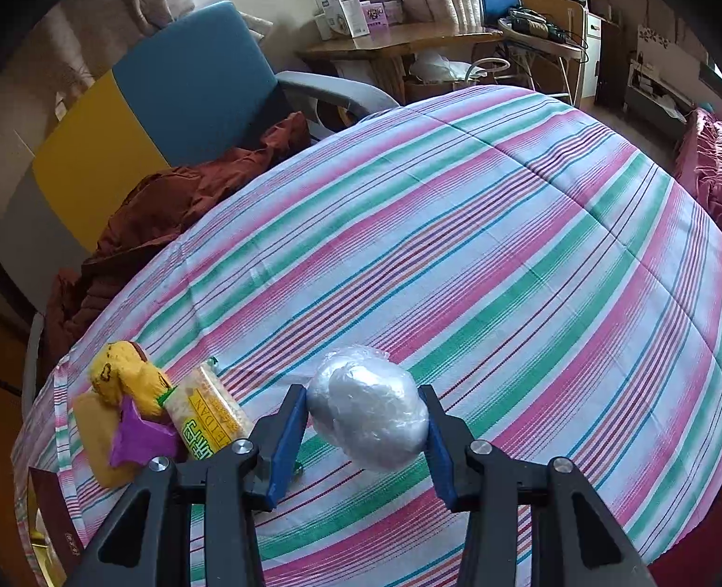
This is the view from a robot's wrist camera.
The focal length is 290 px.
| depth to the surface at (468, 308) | 17 cm. |
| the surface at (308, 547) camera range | 11 cm. |
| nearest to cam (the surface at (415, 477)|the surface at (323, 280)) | The surface at (415, 477). |
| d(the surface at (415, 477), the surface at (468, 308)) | 10 cm. |
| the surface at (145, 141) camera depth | 52 cm. |
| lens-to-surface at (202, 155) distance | 63 cm. |
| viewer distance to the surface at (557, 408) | 12 cm. |
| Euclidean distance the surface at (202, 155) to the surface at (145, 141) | 18 cm. |
